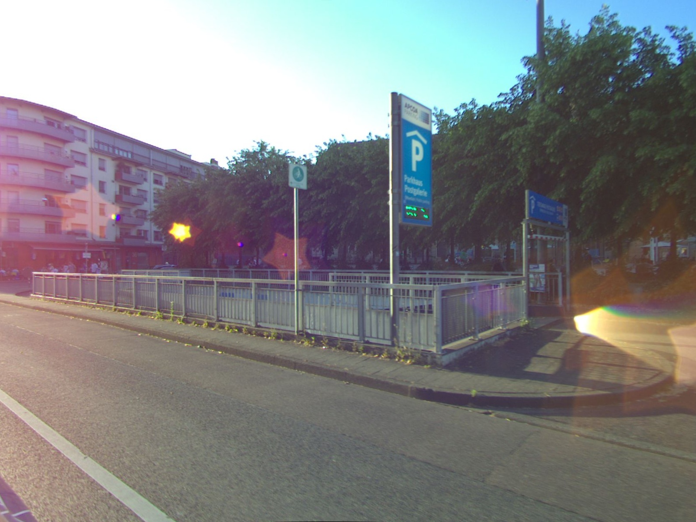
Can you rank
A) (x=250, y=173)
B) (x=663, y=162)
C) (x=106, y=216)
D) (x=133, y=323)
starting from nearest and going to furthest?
(x=133, y=323), (x=663, y=162), (x=250, y=173), (x=106, y=216)

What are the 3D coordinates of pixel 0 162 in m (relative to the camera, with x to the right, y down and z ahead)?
(-35.88, -9.93, 43.30)

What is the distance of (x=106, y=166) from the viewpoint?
54.8 metres

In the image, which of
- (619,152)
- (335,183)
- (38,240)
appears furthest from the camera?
(38,240)

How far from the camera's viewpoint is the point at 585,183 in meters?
12.4

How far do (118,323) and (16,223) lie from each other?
44970 mm

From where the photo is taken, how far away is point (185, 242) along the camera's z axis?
90.3ft

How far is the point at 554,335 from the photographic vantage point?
319 inches

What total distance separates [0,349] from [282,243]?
18731 mm

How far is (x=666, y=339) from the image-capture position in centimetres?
819

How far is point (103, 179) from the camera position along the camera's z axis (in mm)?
54302

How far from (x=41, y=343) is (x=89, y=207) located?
51.3m

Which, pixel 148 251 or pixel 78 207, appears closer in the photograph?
pixel 78 207

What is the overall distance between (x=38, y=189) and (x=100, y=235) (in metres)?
10.9

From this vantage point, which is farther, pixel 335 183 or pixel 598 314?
pixel 335 183

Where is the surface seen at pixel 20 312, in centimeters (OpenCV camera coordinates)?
(-1137, 172, 1459)

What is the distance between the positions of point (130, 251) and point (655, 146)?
199ft

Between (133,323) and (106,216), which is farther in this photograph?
(106,216)

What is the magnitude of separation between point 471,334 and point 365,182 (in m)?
12.6

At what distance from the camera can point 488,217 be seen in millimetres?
15308

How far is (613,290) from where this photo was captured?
42.4 feet

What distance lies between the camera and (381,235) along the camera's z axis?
20536mm

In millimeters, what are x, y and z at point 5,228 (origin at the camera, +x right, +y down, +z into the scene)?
(-35462, -3314, 43420)
